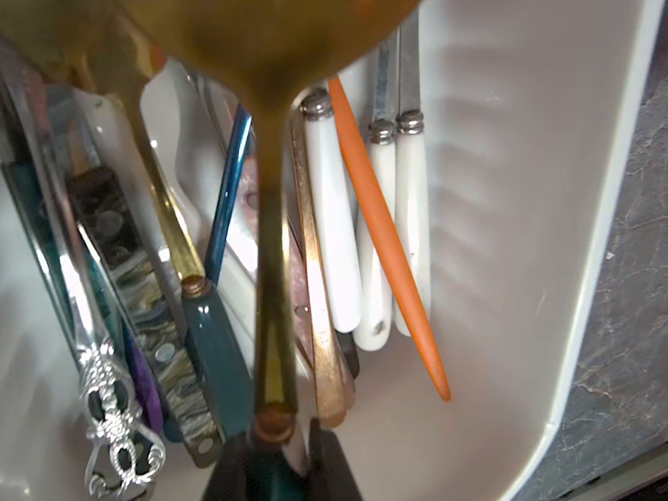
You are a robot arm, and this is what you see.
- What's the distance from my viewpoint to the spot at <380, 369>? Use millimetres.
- 192 millimetres
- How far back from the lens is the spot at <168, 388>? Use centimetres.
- 14.8 centimetres
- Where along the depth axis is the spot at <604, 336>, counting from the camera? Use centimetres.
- 28.2 centimetres
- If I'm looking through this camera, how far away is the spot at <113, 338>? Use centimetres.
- 13.1 centimetres
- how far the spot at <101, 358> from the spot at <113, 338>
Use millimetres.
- 7 millimetres
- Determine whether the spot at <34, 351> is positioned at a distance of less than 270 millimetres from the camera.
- yes
